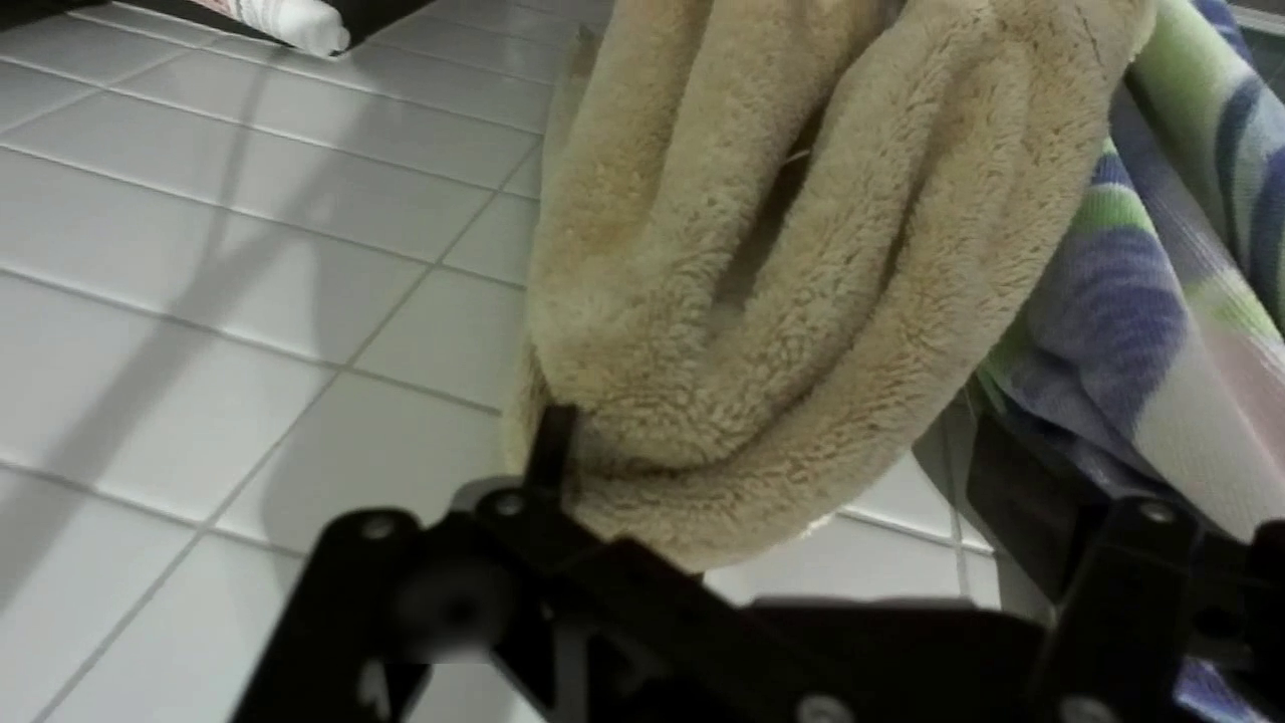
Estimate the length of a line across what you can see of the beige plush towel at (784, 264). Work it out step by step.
True span ≈ 13.3 cm
Edge pixels: (537, 228), (1022, 299)
Span in pixels = √((1022 - 537)² + (299 - 228)²) = 490 px
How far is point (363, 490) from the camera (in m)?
0.236
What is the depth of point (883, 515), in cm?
25.8
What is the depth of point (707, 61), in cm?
21.2
